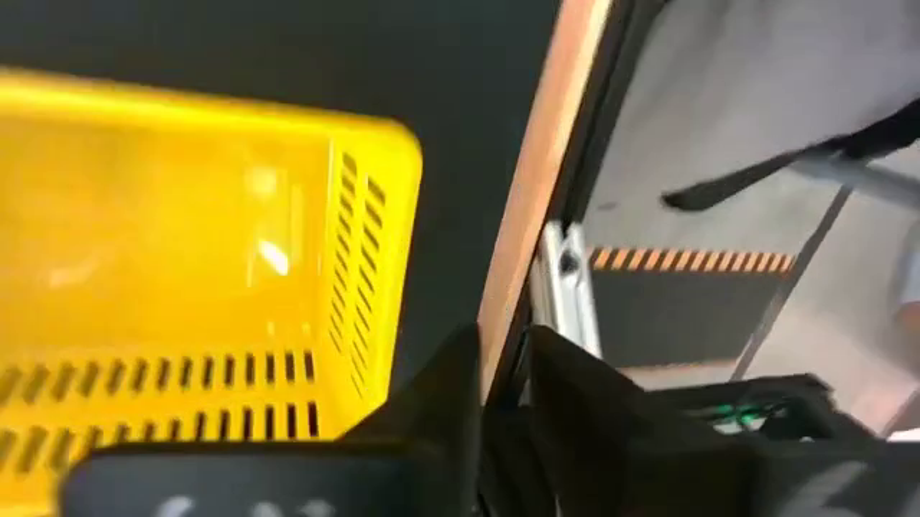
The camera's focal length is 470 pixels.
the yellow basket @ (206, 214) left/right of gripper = left
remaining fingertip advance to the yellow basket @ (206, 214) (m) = 0.07
